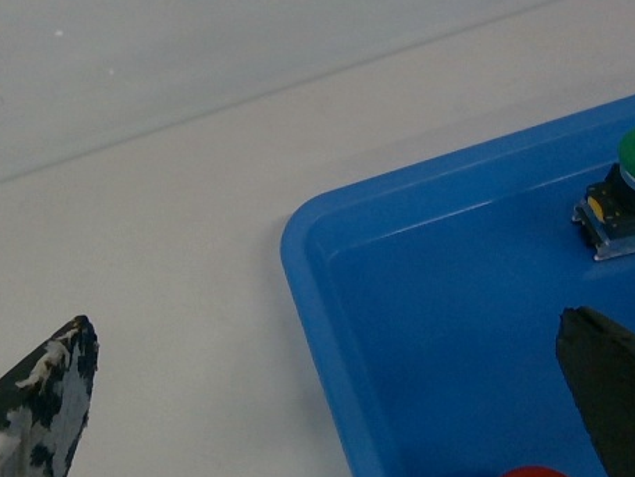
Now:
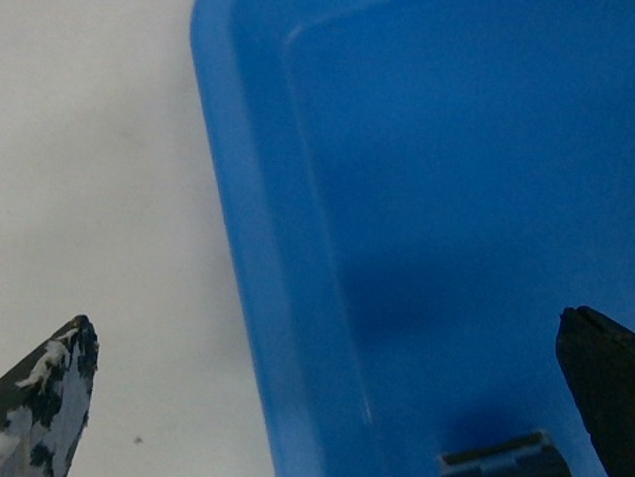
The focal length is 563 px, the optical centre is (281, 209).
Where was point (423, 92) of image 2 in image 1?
[416, 288]
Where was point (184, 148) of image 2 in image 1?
[267, 325]
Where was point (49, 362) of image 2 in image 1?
on the gripper
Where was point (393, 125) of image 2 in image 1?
[401, 308]
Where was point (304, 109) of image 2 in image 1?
[345, 299]
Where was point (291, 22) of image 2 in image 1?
[333, 248]
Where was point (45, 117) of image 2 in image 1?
[165, 307]
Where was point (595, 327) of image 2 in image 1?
on the gripper
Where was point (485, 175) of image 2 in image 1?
[459, 335]
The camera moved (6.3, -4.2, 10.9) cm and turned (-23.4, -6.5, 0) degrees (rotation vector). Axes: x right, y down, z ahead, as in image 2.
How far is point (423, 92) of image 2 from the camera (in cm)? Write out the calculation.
Same point in image 1: (416, 288)
Lens distortion: small
With the camera's turn undone = (416, 288) rotated by (23.4, 6.5, 0) degrees = (491, 52)
Shift in x = 491 - 423 = 68 px
Pixels from centre = 491 - 281 = 210 px
Depth = (focal length · move right - pixels from centre · move ahead) / shift = (563 · 6.3 - 210 · 10.9) / 68 = (3546.9 - 2289) / 68 = 1257.9 / 68 = 18.5 cm
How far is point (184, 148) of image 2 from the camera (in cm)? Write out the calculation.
Same point in image 1: (267, 325)
Lens distortion: small
With the camera's turn undone = (267, 325) rotated by (23.4, 6.5, 0) degrees = (332, 92)
Shift in x = 332 - 184 = 148 px
Pixels from centre = 332 - 281 = 51 px
Depth = (focal length · move right - pixels from centre · move ahead) / shift = (563 · 6.3 - 51 · 10.9) / 148 = (3546.9 - 555.9) / 148 = 2991 / 148 = 20.2 cm
